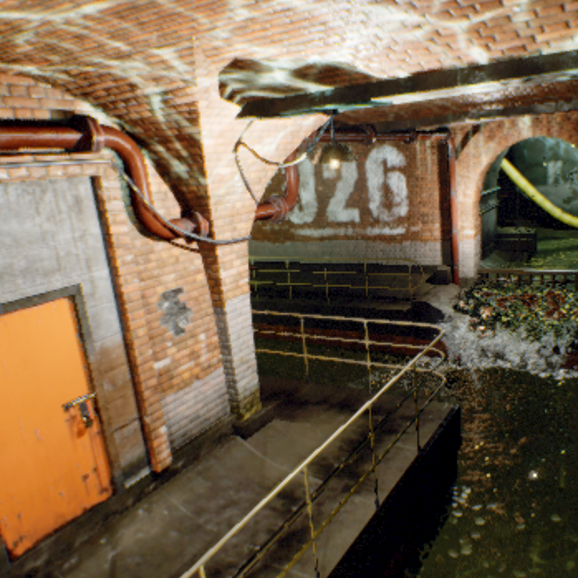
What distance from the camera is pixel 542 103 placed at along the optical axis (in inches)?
317

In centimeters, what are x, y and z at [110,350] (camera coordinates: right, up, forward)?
(-175, -62, 556)

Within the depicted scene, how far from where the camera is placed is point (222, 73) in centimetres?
453

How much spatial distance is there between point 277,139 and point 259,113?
1.12 metres

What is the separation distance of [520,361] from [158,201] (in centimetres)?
958

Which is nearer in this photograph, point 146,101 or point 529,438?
point 146,101

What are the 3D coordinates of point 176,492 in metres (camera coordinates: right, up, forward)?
(-1.21, -2.28, 6.06)

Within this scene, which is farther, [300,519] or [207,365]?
[207,365]

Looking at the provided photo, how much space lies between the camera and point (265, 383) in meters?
9.82

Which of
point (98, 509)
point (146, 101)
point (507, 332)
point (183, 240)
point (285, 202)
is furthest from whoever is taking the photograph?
point (507, 332)

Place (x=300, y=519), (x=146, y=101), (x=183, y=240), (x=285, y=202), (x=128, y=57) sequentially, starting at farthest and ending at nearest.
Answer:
(x=285, y=202)
(x=183, y=240)
(x=300, y=519)
(x=146, y=101)
(x=128, y=57)

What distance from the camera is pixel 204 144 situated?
5437 millimetres

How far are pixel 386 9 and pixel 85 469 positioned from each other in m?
4.83

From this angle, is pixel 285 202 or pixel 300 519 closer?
pixel 300 519

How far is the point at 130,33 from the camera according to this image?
3.76 metres

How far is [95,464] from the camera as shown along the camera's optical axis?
5500 mm

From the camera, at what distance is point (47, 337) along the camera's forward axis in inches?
199

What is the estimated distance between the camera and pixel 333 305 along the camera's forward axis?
14.6 m

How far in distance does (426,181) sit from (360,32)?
11502 millimetres

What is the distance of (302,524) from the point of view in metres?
5.80

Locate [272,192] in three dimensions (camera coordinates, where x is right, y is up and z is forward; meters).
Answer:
(-0.43, 3.12, 17.63)

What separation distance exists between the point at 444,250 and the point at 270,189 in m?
6.18

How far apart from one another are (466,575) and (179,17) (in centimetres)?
1181
